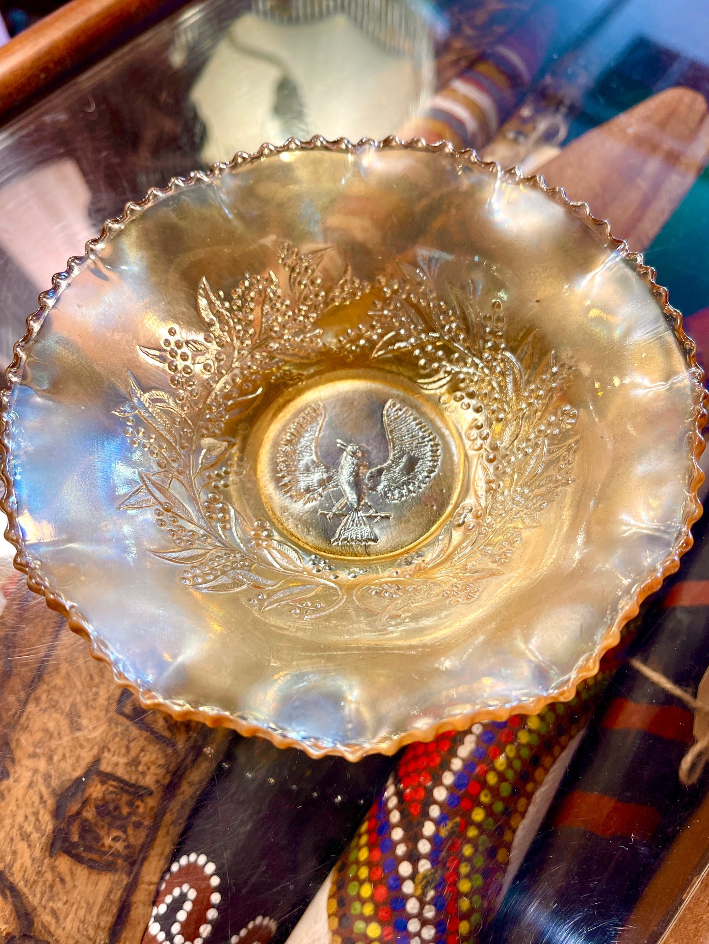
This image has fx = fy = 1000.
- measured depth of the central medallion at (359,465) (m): 0.339
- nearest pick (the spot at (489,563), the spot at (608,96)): spot at (489,563)
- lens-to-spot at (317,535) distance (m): 0.326
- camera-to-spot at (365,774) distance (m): 0.306
